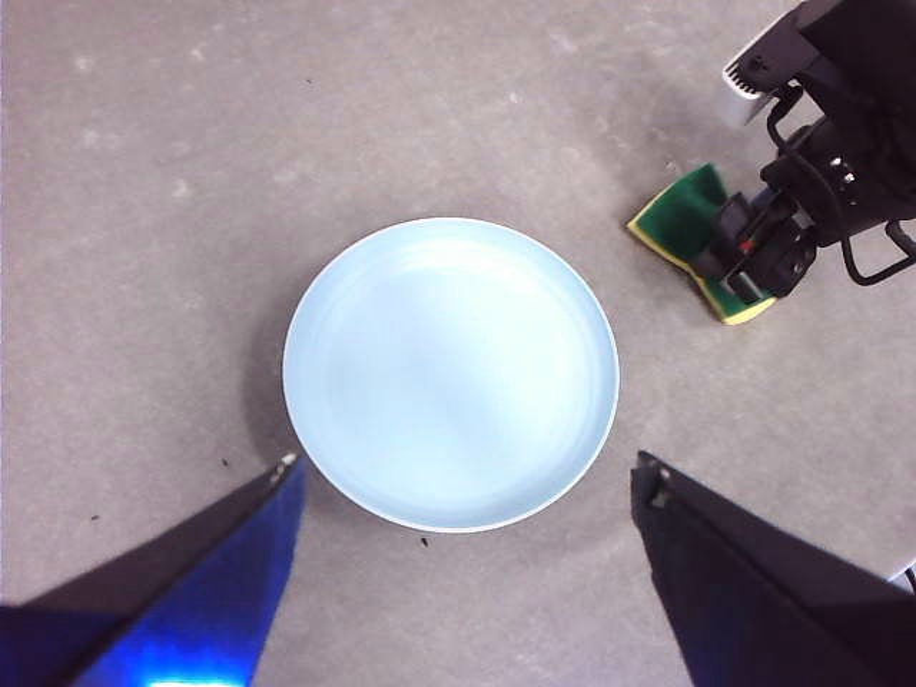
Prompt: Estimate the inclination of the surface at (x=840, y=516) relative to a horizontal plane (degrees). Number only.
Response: 0

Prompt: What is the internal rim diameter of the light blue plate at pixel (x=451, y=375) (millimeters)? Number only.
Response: 191

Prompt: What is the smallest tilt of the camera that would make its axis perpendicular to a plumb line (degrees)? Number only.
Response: 66

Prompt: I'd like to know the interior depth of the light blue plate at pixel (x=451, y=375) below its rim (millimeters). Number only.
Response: 20

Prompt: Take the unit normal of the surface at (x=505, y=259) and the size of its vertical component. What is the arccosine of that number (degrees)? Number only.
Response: 34

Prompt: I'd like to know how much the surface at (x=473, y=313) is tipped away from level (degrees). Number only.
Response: 1

